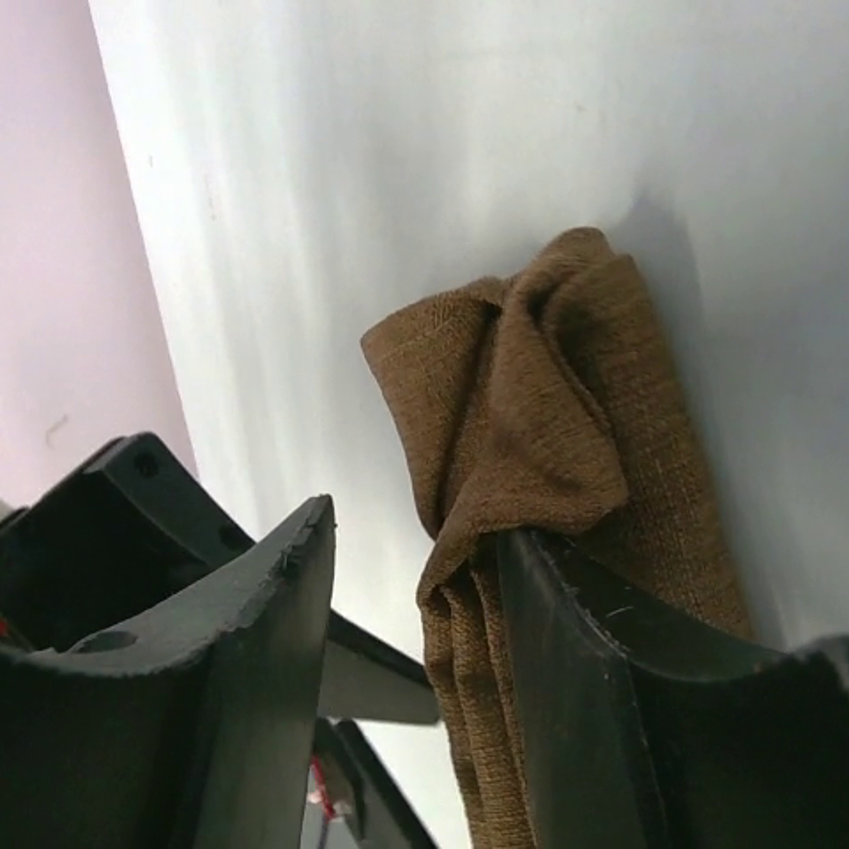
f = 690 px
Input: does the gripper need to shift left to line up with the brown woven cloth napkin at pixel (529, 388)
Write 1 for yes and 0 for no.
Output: 0
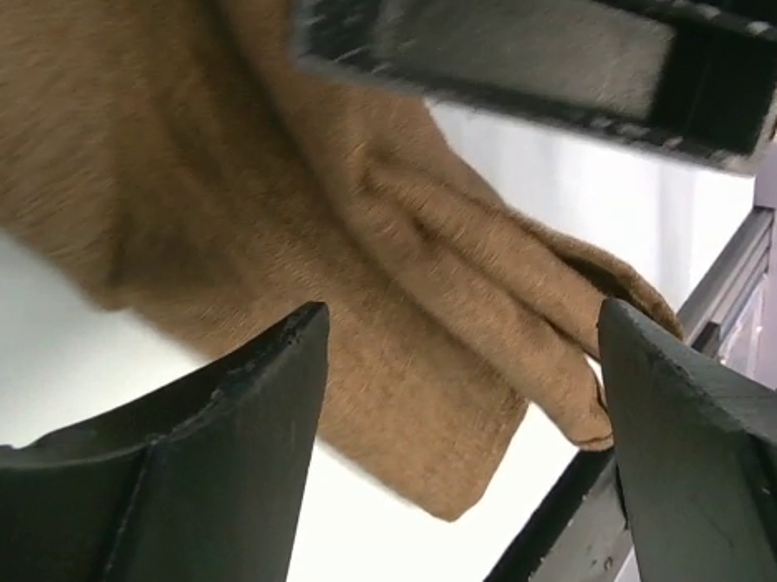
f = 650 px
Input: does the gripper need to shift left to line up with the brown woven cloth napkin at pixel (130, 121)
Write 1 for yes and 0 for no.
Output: 1
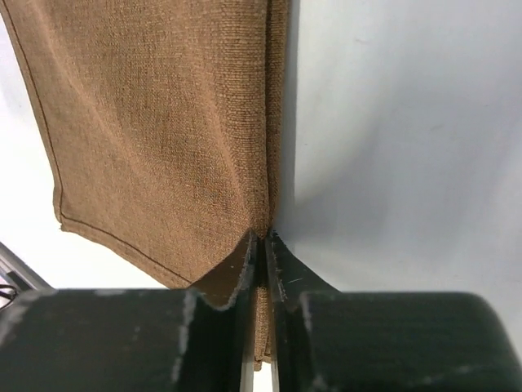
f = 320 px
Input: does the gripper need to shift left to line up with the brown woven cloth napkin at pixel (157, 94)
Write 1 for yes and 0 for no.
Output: 1
